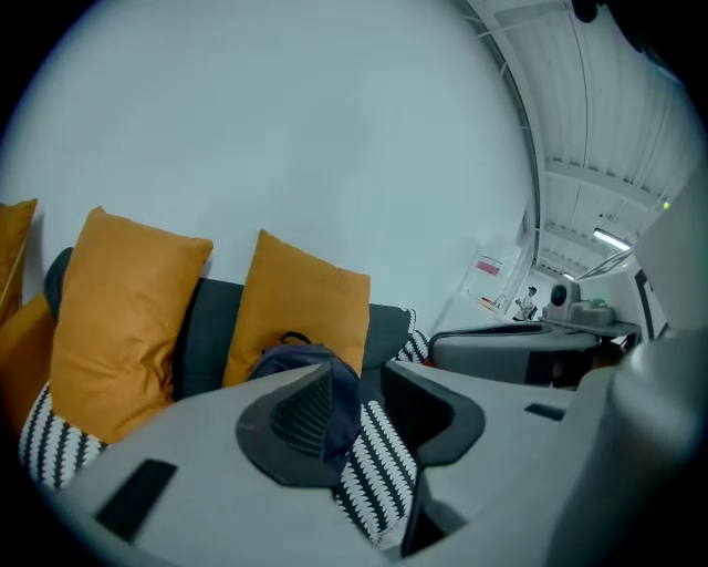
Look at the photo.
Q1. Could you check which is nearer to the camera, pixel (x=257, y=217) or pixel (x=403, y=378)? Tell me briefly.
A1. Looks like pixel (x=403, y=378).

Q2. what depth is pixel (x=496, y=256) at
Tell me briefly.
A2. 97.5 centimetres from the camera.

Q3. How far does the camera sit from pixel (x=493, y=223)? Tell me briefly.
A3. Roughly 115.0 centimetres from the viewpoint.

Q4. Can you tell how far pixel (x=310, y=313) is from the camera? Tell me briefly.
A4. The depth is 40.6 centimetres.

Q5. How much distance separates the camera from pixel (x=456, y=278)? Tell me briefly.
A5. Around 111.8 centimetres.

